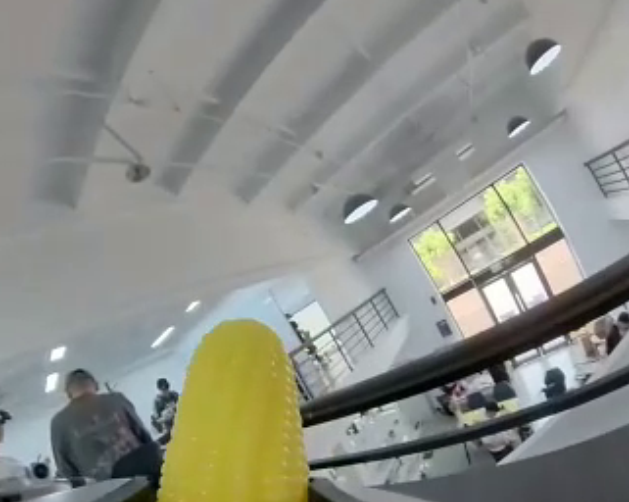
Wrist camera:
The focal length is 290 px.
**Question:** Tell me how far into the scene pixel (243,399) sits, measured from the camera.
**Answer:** 8.2 cm

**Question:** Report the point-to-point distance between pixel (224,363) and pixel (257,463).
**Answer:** 3.5 cm

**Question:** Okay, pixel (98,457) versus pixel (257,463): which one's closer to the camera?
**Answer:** pixel (257,463)

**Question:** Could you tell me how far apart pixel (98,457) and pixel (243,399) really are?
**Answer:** 135.5 cm

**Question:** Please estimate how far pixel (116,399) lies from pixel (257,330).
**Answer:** 142.9 cm

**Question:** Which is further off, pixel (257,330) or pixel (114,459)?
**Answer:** pixel (114,459)

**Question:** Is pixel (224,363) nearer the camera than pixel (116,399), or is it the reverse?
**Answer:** pixel (224,363)

